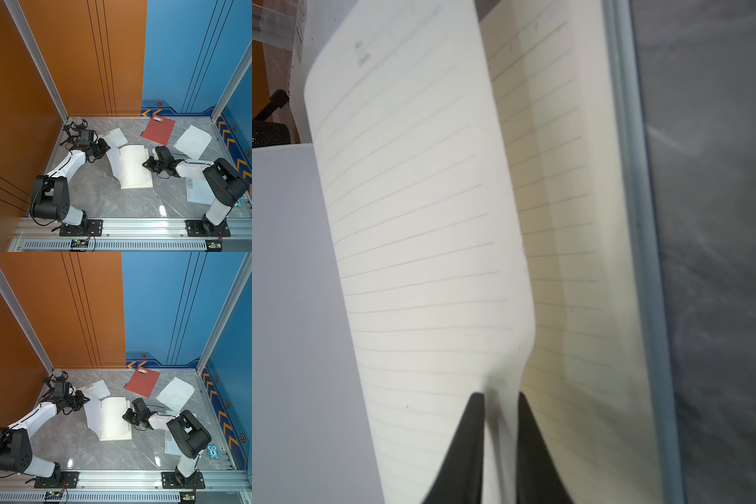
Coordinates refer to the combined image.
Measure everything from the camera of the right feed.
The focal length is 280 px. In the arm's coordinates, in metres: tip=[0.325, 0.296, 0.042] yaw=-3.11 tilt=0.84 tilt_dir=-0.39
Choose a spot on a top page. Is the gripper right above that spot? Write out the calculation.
Top page: pixel (416, 196)
Spot straight below the gripper: (551, 372)
Offset right in the picture ≈ -0.038 m
Offset up in the picture ≈ 0.065 m
Picture right, in the arm's axes = (cos(yaw), sin(yaw)) = (cos(-3.11), sin(-3.11)) = (-1.000, -0.032)
Picture up, in the arm's axes = (-sin(yaw), cos(yaw)) = (0.032, -1.000)
Move = offset right × picture right + offset up × picture up = -0.038 × (-1.000, -0.032) + 0.065 × (0.032, -1.000) = (0.040, -0.064) m
Target = tip + move = (0.325, 0.296) + (0.040, -0.064) = (0.365, 0.232) m
Length of the move = √(0.040² + (-0.064)²) = 0.075 m
Lined up (within 0.02 m)? 0.075 ≥ 0.02, so no
